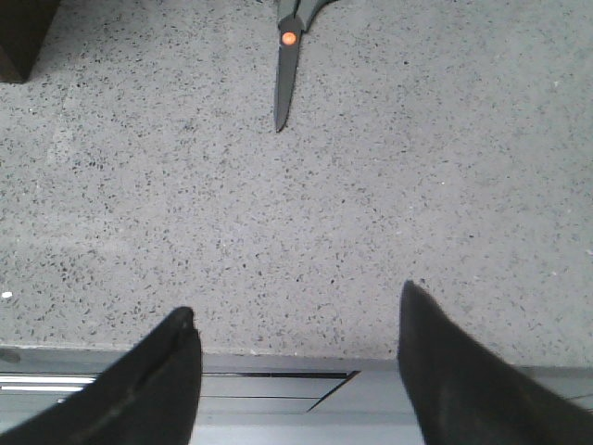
[request] State how much farther from the camera point x=42, y=36 is than point x=466, y=384. (Unit: millimeters) Roughly is fine.
[reply] Approximately 246 mm
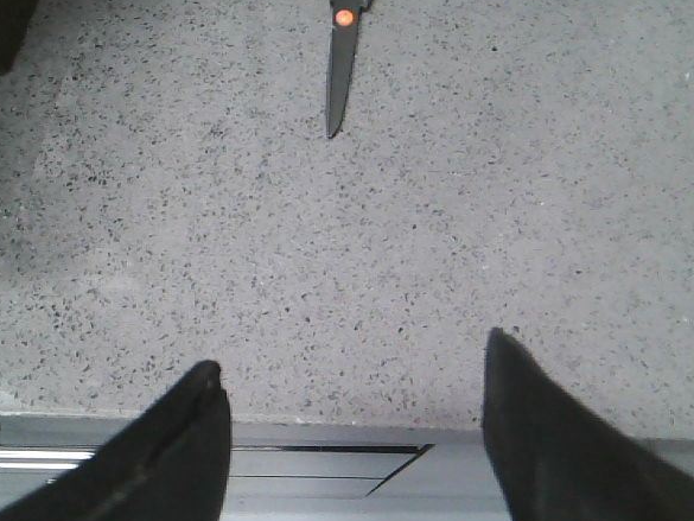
[request] State how much farther from the camera point x=488, y=252 is than point x=241, y=404. (Unit: millimeters) Roughly is fine.
[reply] Approximately 38 mm
